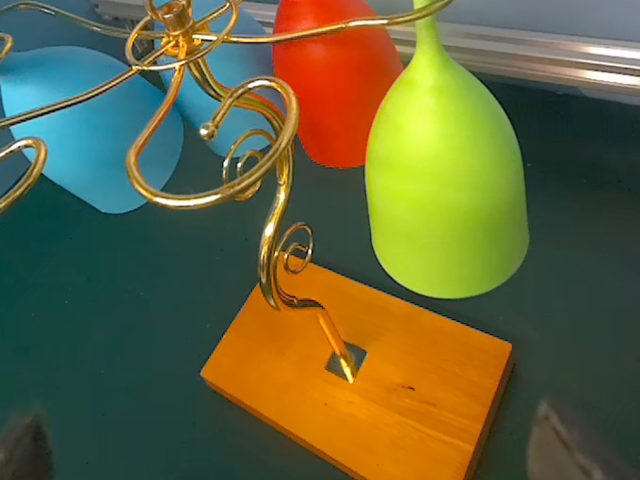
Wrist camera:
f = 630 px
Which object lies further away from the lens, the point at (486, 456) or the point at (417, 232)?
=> The point at (486, 456)
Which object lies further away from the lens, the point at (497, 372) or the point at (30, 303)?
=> The point at (30, 303)
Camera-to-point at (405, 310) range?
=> 54 centimetres
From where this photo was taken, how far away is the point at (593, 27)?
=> 57 centimetres
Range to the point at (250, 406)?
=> 53 centimetres
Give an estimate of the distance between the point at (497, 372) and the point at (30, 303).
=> 48 centimetres
